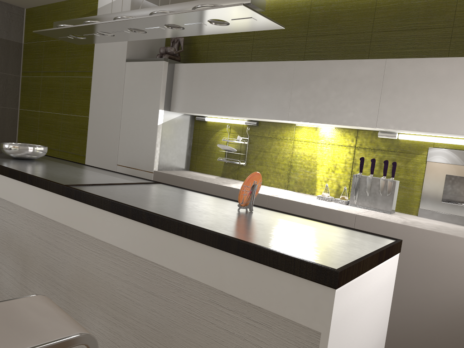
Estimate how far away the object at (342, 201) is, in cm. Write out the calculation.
Opposite edges: (333, 200), (349, 202)
Real span ~ 11.3 cm
Span in the image = sqrt((349 - 333)**2 + (202 - 200)**2) = 16 px
Focal length ~ 400 px
Distance from the camera = focal length * real span / span in the image = 400 * 11.3 / 16 = 282.5 cm
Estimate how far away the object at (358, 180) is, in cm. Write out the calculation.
Opposite edges: (362, 157), (354, 204)
Real span ~ 33.5 cm
Span in the image = sqrt((362 - 354)**2 + (204 - 157)**2) = 48 px
Distance from the camera = focal length * real span / span in the image = 400 * 33.5 / 48 = 279.2 cm
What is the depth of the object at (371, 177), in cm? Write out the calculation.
Opposite edges: (373, 158), (367, 195)
Real span ~ 25.7 cm
Span in the image = sqrt((373 - 367)**2 + (195 - 158)**2) = 37 px
Distance from the camera = focal length * real span / span in the image = 400 * 25.7 / 37 = 277.8 cm
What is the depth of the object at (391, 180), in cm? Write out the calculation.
Opposite edges: (394, 161), (387, 195)
Real span ~ 22.8 cm
Span in the image = sqrt((394 - 387)**2 + (195 - 161)**2) = 35 px
Distance from the camera = focal length * real span / span in the image = 400 * 22.8 / 35 = 260.6 cm
